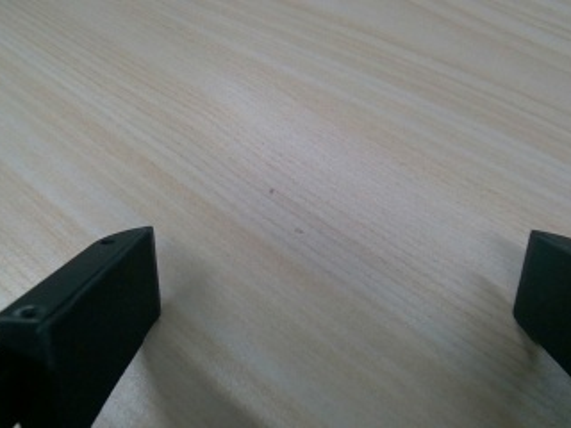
The distance from the camera to point <191, 257> is one hundred eight millimetres.
The distance from the camera to point <464, 57> is one hundred forty millimetres.
The distance from the camera to point <241, 304> is one hundred two millimetres.
The distance from the camera to point <352, 168> is one hundred nineteen millimetres.
The distance from the camera to point <50, 66> is one hundred forty-three millimetres.
The distance from the camera to point <463, 357> is ninety-four millimetres.
The estimated depth of point <311, 230> from the camera is one hundred eleven millimetres.
Taking depth into account, point <241, 304> and point <352, 168> are fifty-two millimetres apart.
